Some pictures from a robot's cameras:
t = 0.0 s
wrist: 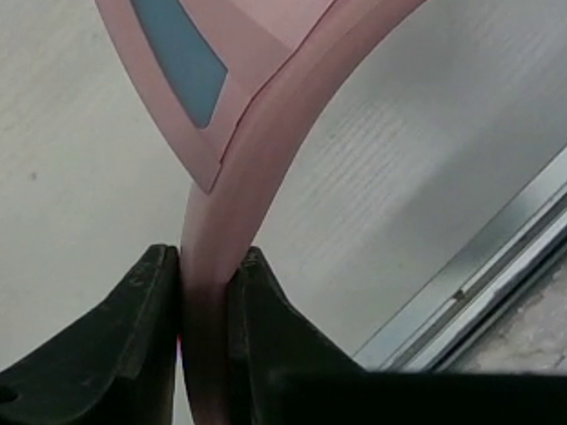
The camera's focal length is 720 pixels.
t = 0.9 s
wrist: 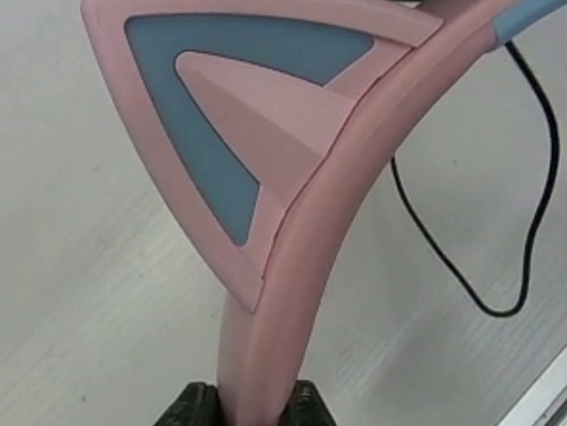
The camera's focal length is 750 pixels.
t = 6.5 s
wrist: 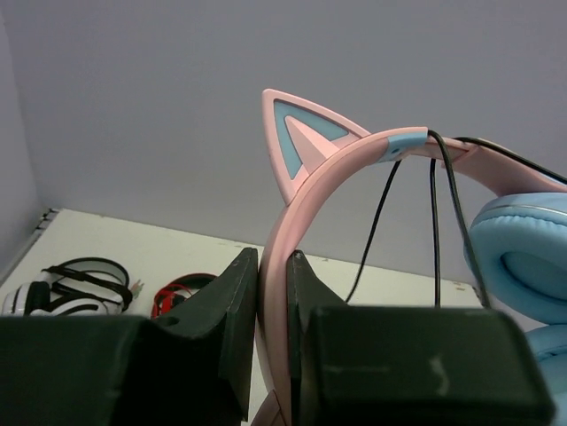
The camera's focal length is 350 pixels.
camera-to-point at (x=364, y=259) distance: 88 centimeters.
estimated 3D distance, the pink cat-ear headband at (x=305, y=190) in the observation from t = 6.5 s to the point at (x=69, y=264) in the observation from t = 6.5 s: 67 centimeters.
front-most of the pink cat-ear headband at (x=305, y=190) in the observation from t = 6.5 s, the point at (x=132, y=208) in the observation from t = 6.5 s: The pink cat-ear headband at (x=305, y=190) in the observation from t = 6.5 s.
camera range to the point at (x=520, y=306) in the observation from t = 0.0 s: 34 centimeters.
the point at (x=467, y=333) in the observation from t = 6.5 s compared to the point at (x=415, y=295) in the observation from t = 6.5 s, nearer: The point at (x=467, y=333) in the observation from t = 6.5 s.
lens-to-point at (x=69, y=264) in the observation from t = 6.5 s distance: 65 centimeters.
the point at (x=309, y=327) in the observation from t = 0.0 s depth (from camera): 10 centimeters.
